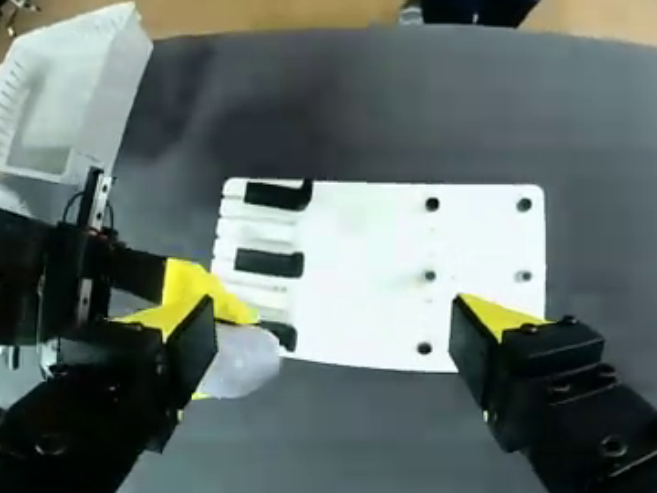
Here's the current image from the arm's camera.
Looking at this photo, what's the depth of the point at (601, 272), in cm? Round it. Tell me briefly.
The z-distance from the camera to the point at (601, 272) is 28 cm.
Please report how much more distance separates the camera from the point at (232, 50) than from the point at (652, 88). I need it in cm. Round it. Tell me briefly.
In this image, the point at (232, 50) is behind the point at (652, 88) by roughly 13 cm.
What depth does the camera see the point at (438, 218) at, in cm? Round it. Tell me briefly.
The estimated depth of the point at (438, 218) from the camera is 32 cm.
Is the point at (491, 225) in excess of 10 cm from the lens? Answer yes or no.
Yes
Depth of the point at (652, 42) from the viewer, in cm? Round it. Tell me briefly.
Along the camera's viewing axis, the point at (652, 42) is 94 cm out.
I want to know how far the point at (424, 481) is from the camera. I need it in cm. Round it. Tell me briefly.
From where the picture was taken, the point at (424, 481) is about 29 cm away.
